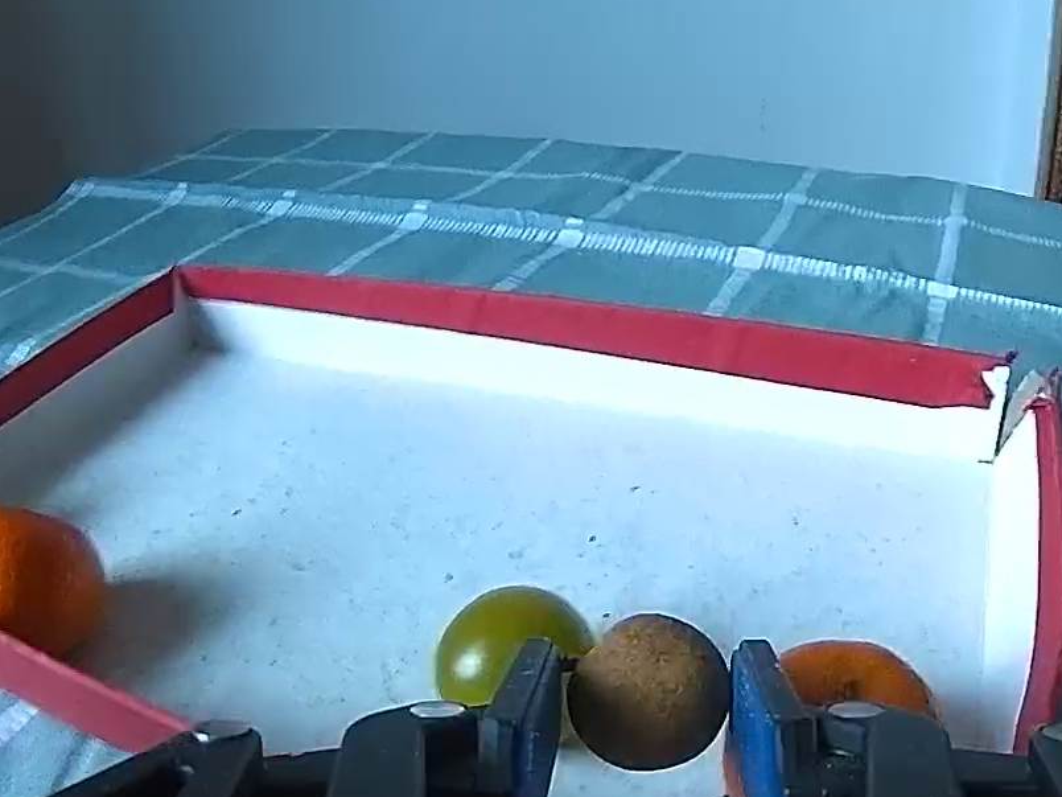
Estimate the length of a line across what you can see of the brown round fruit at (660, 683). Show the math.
Real size: about 2.4 cm
Edge pixels: (595, 754), (706, 636)
Size in pixels = sqrt((706 - 595)^2 + (754 - 636)^2) = 162 px
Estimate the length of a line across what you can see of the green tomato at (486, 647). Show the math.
Real size: about 3.1 cm
Edge pixels: (436, 673), (569, 605)
Size in pixels = sqrt((569 - 436)^2 + (673 - 605)^2) = 149 px
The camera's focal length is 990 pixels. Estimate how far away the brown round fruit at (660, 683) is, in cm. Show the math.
Distance = focal length * real size / size in pixels = 990 * 2.4 / 162 = 14.7 cm
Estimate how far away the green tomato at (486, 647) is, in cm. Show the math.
Distance = focal length * real size / size in pixels = 990 * 3.1 / 149 = 20.6 cm
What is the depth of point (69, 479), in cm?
29.2
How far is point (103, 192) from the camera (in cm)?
58.2
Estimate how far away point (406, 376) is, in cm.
34.3
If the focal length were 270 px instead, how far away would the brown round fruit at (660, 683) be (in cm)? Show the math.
Distance = focal length * real size / size in pixels = 270 * 2.4 / 162 = 4.0 cm
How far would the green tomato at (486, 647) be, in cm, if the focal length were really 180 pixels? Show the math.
Distance = focal length * real size / size in pixels = 180 * 3.1 / 149 = 3.7 cm
